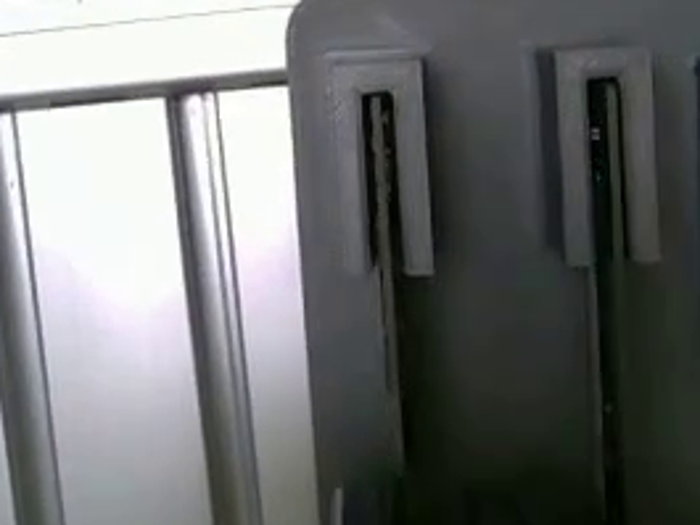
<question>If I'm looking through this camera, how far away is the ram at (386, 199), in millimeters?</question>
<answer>170 mm.</answer>
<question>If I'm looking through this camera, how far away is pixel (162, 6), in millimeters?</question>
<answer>193 mm.</answer>
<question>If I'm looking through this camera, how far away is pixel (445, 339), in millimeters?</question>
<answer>192 mm.</answer>
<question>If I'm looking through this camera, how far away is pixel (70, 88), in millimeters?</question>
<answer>195 mm.</answer>
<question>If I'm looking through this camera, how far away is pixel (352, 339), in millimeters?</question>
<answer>193 mm.</answer>
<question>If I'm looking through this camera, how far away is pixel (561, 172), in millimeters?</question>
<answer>184 mm.</answer>
